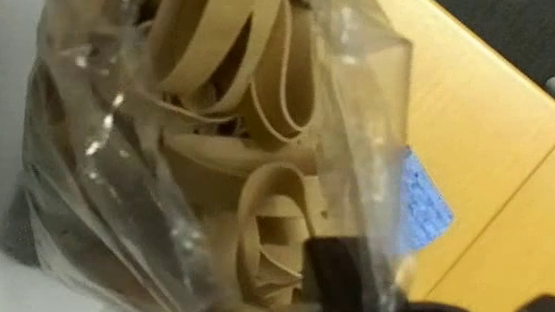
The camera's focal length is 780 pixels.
Give me the depth of point (x=340, y=305). (Unit: inches) Round it. Number only. -> 5
By what amount is point (x=461, y=264) deeper than point (x=18, y=42)? (Unit: inches) Round it. Number only. -> 8
distance camera point (x=421, y=83)
(Unit: inches) Round it. Number only. -> 22
